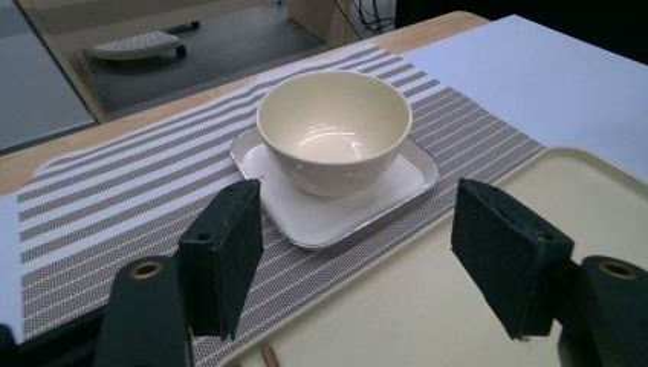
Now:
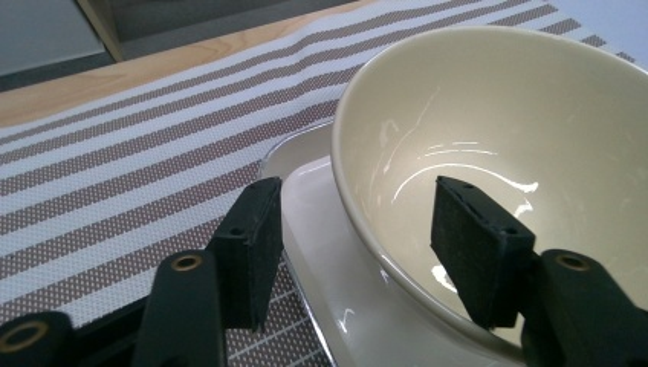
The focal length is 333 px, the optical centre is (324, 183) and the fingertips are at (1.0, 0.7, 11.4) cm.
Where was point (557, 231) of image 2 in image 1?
[367, 148]
